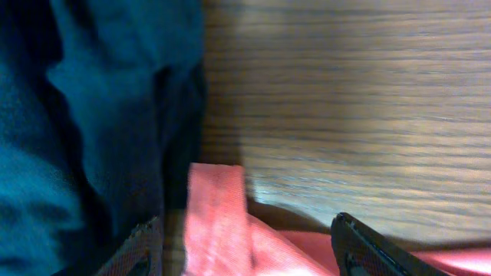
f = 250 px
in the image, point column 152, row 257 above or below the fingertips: Below.
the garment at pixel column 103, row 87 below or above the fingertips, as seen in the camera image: Above.
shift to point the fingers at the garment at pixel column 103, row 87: 71 mm left, 41 mm up.
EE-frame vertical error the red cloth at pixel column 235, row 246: 33 mm down.
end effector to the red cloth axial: 19 mm.
